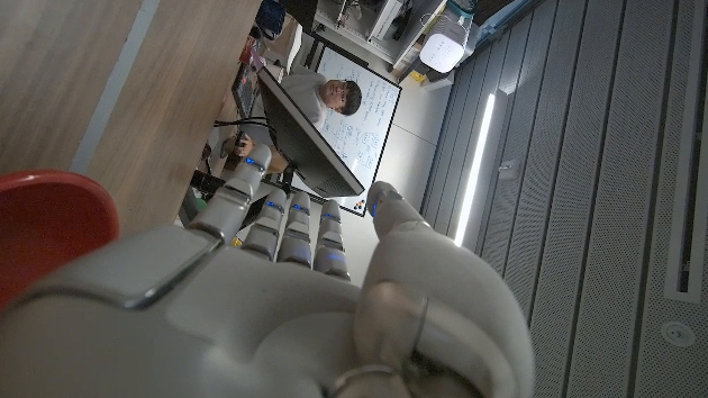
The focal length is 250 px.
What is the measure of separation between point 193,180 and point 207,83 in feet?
0.642

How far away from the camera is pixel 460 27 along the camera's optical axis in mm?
1864

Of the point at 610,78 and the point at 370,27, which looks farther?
the point at 370,27

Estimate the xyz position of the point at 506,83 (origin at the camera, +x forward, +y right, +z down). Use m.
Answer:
(2.043, 1.213, -0.849)

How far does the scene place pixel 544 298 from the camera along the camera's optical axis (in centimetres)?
127.9

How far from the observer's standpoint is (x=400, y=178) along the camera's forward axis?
2.543m

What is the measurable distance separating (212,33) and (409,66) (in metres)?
2.293

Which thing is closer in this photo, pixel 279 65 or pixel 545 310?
pixel 279 65

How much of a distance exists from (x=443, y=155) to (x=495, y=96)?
67.1cm

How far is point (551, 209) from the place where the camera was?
1.392 m

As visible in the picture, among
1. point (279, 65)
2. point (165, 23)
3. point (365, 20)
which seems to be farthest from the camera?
point (365, 20)

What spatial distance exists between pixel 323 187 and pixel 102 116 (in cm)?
59.8

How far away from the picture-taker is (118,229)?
7.26 inches

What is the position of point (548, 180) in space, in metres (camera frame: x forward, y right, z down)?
(1.458, 1.111, -0.096)

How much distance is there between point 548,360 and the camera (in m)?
1.174

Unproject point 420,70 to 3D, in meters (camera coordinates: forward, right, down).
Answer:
(2.345, 0.615, -1.099)

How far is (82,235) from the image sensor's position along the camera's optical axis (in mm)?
171

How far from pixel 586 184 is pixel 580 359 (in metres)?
0.748

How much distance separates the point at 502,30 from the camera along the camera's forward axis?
2283mm

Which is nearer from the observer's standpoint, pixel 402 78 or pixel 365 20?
pixel 365 20

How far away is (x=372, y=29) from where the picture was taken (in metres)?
2.109

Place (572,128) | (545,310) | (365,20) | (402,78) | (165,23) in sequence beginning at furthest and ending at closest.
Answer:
(402,78) > (365,20) > (572,128) > (545,310) > (165,23)

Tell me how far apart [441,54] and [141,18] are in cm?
210.4
